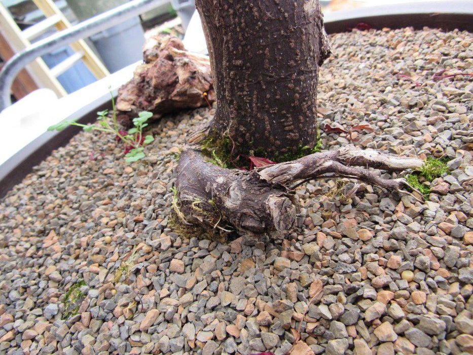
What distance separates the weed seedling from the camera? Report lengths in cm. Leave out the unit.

41.9

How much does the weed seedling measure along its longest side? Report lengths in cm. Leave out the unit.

9.7

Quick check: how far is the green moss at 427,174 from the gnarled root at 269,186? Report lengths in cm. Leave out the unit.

11.2

